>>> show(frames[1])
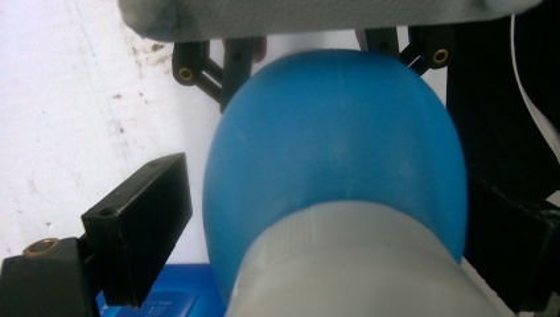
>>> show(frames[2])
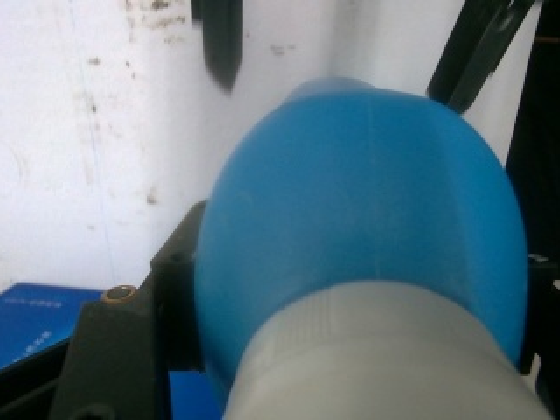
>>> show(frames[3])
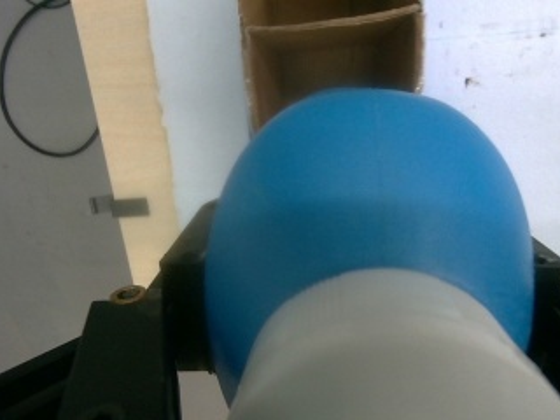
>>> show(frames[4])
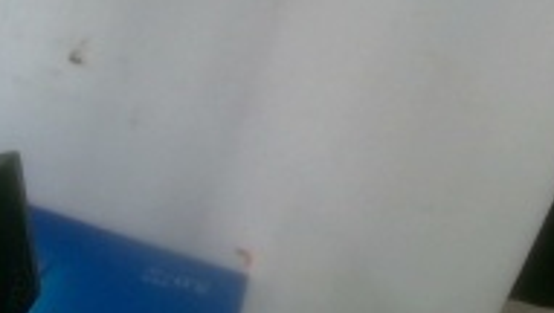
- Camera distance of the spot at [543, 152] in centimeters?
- 32.2 centimetres
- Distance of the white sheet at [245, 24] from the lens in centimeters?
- 31.1 centimetres
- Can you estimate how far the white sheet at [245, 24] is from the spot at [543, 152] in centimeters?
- 16.6 centimetres
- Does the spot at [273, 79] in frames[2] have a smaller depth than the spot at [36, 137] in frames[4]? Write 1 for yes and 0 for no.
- 1
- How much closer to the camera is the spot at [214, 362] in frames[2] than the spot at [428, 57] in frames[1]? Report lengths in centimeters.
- 3.1 centimetres
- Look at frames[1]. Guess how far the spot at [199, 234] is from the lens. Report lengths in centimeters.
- 29.9 centimetres
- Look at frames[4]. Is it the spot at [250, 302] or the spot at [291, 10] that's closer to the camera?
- the spot at [291, 10]
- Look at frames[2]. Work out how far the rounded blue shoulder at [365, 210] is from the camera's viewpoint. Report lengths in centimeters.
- 6.7 centimetres
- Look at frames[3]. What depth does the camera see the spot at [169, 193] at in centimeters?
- 44.0 centimetres
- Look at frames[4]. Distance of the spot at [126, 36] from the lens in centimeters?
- 31.5 centimetres
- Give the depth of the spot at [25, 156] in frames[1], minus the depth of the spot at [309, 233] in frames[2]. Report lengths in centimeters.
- 22.2 centimetres
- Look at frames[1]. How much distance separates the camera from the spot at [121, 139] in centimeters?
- 27.5 centimetres
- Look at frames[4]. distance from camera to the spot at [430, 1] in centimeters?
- 30.3 centimetres
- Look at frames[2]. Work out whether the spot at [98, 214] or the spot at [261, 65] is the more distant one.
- the spot at [98, 214]
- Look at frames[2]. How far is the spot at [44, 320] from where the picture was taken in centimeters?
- 28.8 centimetres
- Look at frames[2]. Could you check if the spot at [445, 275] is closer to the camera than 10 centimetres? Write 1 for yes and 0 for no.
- 1
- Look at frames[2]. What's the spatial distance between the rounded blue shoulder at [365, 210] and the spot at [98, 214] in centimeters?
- 28.5 centimetres
